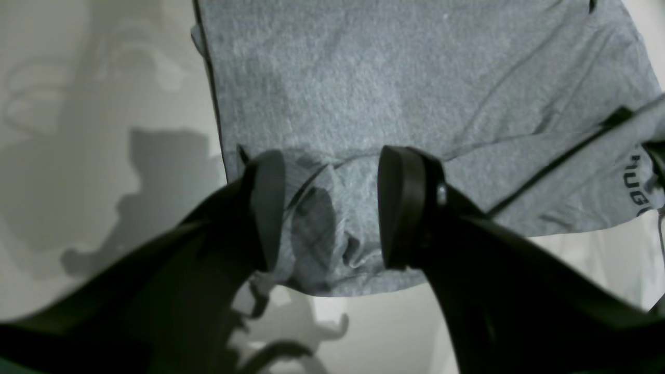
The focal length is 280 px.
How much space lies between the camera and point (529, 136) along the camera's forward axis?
0.977ft

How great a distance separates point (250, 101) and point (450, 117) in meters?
0.182

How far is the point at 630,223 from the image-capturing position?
1.126 ft

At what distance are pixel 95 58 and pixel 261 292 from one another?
0.602ft

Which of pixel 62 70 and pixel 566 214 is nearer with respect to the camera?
pixel 62 70

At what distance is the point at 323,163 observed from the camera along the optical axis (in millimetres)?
214

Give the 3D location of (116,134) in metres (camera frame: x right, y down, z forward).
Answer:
(-0.138, -0.034, 0.174)

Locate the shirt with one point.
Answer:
[363,78]

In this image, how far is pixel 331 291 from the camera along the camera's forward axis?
0.669 ft

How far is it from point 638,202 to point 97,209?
1.781ft

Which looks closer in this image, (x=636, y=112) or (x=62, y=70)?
(x=62, y=70)

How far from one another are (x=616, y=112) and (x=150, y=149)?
0.506m

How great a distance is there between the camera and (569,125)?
32.1cm

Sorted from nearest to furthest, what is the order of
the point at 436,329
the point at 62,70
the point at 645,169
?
the point at 62,70
the point at 436,329
the point at 645,169

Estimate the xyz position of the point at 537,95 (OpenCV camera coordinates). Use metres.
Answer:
(0.221, -0.104, 0.311)

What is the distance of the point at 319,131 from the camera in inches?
8.68

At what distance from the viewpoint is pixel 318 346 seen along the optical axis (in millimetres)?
204

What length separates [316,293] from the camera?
0.665ft
